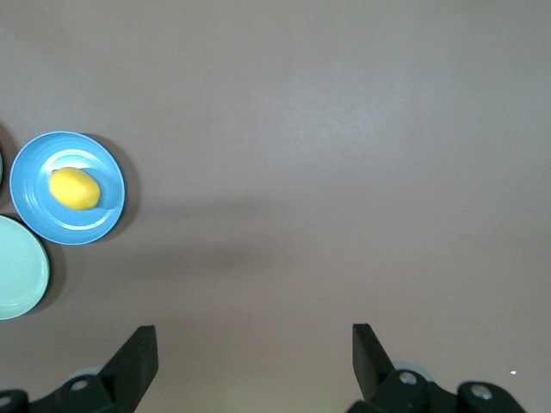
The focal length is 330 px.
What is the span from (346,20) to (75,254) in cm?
63.0

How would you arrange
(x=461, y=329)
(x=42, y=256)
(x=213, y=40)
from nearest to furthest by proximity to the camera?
(x=213, y=40) → (x=42, y=256) → (x=461, y=329)

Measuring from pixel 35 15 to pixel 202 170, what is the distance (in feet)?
1.215

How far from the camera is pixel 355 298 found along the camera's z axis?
62.1cm

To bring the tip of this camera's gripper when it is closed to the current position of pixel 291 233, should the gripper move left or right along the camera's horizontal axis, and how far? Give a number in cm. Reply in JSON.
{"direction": "right", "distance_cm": 3.6}

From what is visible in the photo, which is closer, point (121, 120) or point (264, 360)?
point (121, 120)

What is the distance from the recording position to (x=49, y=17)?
546 mm

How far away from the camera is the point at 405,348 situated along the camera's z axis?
636 millimetres

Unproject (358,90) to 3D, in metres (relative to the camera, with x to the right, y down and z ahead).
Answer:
(0.136, -0.198, 0.560)

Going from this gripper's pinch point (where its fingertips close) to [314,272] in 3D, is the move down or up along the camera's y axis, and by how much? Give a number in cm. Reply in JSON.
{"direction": "down", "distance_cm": 5.9}

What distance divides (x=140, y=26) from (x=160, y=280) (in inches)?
17.45

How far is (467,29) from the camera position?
542 millimetres

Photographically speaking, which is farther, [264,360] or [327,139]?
[264,360]

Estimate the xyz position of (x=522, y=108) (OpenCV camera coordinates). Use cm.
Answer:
(41.6, -16.9, 56.1)

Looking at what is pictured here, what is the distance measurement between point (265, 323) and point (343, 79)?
461mm

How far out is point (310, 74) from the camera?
1.827 feet

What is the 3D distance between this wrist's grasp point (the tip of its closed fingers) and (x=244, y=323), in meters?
0.497

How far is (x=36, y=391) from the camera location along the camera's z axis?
2.158 ft

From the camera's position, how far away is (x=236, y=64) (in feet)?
1.823

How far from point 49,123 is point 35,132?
0.030 m

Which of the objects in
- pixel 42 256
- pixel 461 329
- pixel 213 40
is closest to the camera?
pixel 213 40

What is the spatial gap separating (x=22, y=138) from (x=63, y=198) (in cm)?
15.6

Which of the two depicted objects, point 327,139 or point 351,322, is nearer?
point 327,139

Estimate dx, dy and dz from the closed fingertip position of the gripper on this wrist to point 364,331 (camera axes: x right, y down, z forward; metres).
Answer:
(0.047, -0.009, -0.027)

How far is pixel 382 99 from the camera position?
56.2 cm

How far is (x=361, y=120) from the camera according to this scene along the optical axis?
0.568 metres

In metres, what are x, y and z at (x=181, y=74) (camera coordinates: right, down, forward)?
(-0.163, -0.225, 0.559)
